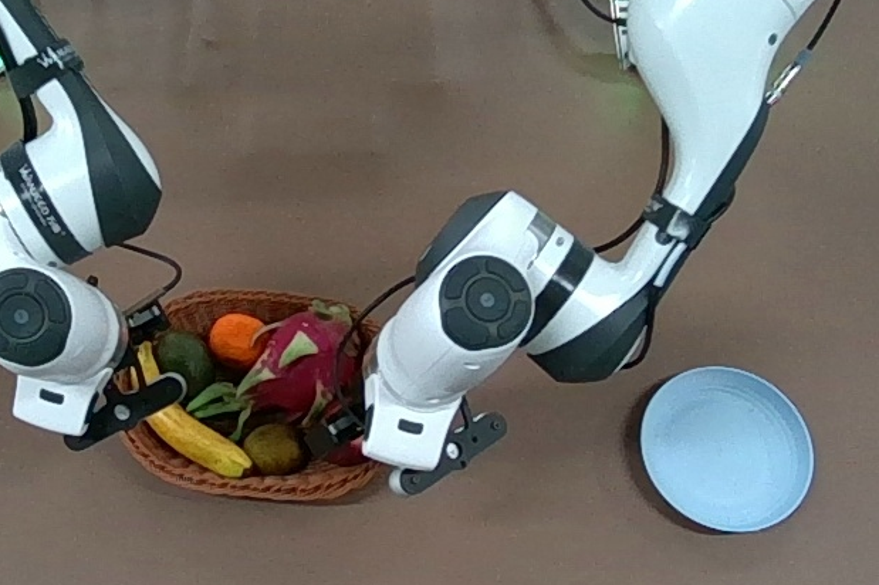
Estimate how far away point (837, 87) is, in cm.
128.8
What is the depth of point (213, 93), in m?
1.282
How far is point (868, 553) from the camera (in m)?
1.059
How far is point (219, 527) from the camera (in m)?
1.085
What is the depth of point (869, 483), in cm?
108.9
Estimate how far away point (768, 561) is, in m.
1.055
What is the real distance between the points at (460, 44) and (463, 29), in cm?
2.8
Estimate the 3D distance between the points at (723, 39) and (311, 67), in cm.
74.2
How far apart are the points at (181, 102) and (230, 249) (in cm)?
23.8
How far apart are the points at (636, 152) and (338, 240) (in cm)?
42.2
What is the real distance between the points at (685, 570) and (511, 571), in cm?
19.4
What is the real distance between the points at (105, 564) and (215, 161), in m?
0.551
